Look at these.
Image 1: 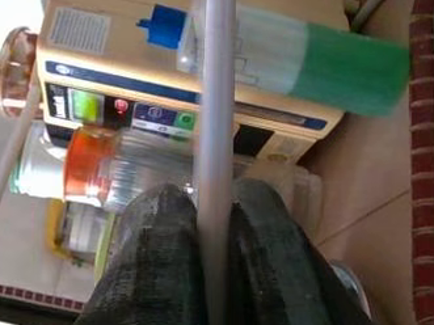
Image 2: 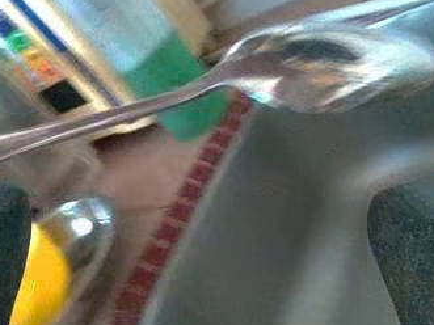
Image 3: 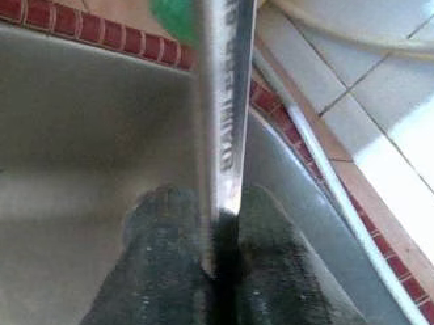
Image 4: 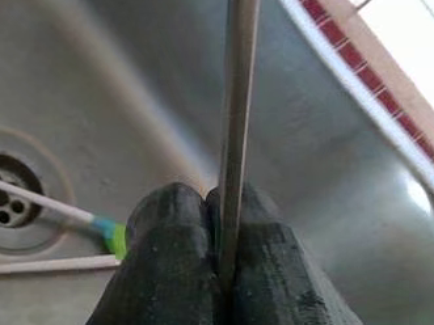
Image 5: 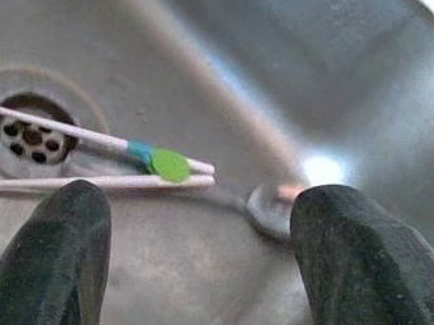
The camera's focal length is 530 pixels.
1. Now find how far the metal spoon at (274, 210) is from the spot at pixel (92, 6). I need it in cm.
About 19.0 centimetres.
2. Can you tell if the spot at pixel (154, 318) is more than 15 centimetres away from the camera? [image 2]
Yes.
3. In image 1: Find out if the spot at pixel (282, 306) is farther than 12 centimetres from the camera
No.
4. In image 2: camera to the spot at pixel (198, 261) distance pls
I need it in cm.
About 37.5 centimetres.
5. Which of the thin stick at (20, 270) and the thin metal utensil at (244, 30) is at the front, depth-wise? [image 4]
The thin metal utensil.
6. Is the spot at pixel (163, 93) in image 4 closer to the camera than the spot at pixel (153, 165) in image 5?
No.
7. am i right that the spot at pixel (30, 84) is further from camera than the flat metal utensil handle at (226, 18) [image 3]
Yes.
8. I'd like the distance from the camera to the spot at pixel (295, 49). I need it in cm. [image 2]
About 17.0 centimetres.
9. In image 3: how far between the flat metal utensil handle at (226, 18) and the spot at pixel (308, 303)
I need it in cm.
About 3.5 centimetres.
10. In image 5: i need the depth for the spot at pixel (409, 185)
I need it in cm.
About 31.9 centimetres.
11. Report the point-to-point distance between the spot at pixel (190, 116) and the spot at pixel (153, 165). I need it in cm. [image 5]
About 6.2 centimetres.
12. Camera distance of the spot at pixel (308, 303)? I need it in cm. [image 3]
About 6.3 centimetres.
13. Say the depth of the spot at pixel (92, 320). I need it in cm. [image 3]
About 6.4 centimetres.
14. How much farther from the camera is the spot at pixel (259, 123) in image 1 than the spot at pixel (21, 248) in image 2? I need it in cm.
38.4 centimetres.
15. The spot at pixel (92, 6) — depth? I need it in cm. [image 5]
About 36.4 centimetres.
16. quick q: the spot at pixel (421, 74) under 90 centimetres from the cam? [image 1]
Yes.
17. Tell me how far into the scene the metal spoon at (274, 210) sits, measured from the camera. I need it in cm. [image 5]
About 35.5 centimetres.
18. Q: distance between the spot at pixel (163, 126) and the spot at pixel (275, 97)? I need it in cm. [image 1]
About 12.3 centimetres.
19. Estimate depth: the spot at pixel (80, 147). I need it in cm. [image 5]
About 30.3 centimetres.
